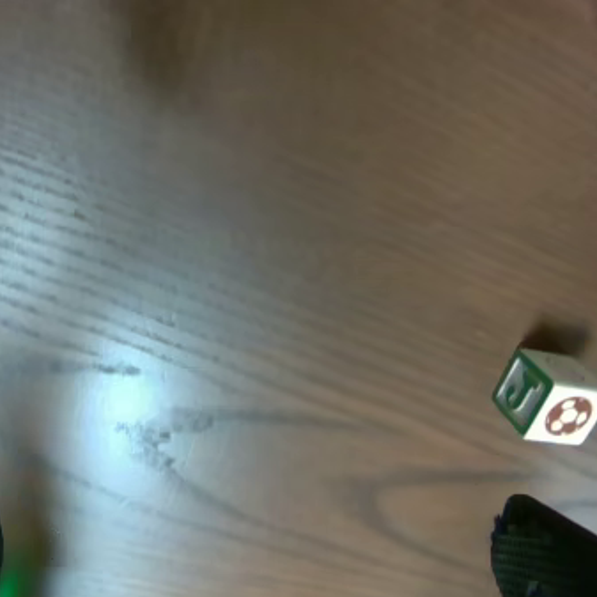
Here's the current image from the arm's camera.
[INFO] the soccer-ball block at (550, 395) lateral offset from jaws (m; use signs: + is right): +0.124
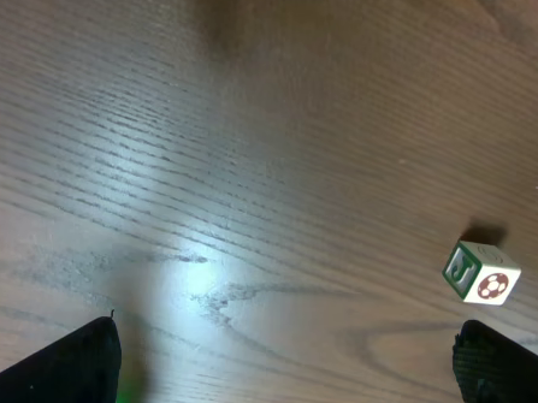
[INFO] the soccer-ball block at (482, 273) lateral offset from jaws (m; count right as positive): +0.120
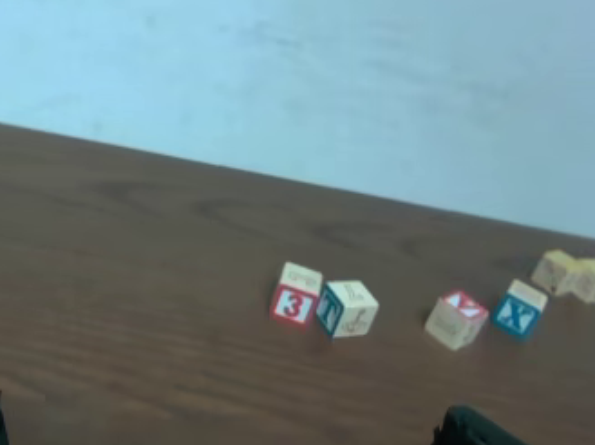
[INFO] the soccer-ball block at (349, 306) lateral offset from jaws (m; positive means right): +0.088
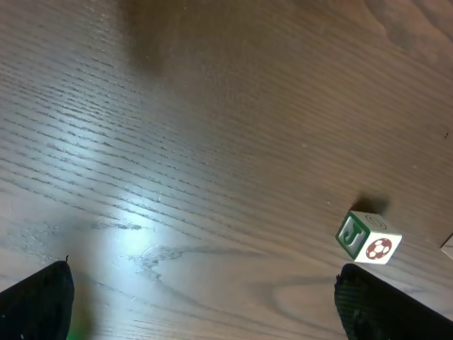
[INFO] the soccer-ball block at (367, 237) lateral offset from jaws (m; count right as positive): +0.121
